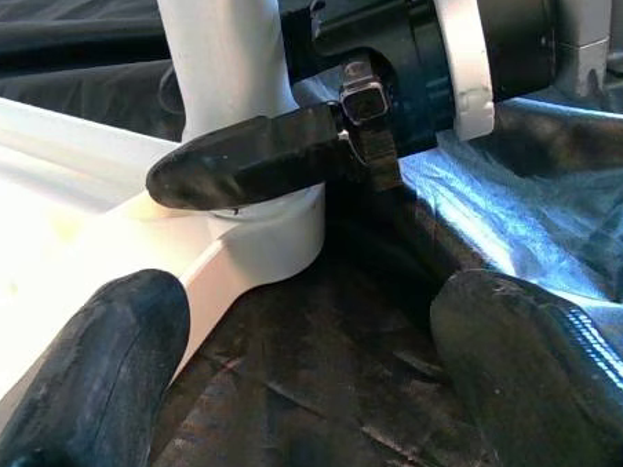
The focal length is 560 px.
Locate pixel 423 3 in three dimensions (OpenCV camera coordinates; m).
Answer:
(0.030, -0.062, 0.152)

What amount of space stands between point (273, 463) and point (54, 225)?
144mm

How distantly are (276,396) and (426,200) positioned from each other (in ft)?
0.266

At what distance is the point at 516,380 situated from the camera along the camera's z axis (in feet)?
0.251

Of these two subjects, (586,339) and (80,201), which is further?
(80,201)

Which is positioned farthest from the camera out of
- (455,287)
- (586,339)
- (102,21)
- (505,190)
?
(102,21)

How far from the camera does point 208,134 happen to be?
17.5cm

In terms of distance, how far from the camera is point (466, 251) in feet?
0.577

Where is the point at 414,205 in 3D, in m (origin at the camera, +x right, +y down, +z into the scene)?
(0.034, -0.009, 0.187)

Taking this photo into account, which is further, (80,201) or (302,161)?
(80,201)

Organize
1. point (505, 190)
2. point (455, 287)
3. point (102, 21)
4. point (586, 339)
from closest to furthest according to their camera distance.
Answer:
point (586, 339) → point (455, 287) → point (505, 190) → point (102, 21)

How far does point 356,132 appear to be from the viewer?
15.6cm

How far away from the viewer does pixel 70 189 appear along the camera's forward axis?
0.250 metres

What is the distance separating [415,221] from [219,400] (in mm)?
85

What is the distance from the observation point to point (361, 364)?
17.0 cm

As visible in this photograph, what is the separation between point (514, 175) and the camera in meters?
0.222

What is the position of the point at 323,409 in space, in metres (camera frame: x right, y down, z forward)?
(0.003, 0.051, 0.160)

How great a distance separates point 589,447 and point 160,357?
2.24 inches

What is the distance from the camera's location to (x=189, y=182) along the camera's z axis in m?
0.174

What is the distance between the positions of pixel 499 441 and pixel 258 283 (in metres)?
0.123

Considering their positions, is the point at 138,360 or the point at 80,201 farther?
the point at 80,201

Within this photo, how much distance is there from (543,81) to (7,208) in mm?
218

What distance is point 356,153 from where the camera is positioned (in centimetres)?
16.1
